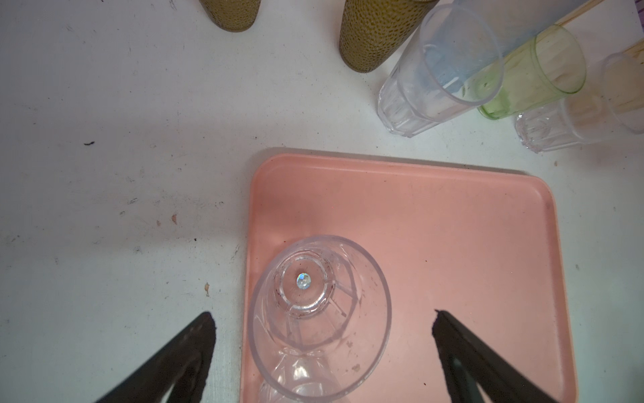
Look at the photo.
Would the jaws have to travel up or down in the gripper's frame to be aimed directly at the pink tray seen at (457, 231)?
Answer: Down
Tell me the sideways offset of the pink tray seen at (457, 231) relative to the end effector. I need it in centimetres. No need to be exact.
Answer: Right 16 cm
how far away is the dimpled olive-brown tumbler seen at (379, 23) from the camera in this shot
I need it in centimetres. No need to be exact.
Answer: Roughly 19 cm
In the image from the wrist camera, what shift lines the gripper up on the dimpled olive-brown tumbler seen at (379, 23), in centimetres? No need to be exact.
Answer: Right 5 cm and up 13 cm
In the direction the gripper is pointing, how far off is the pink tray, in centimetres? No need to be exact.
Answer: Roughly 16 cm
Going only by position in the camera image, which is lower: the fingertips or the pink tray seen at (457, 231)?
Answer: The fingertips
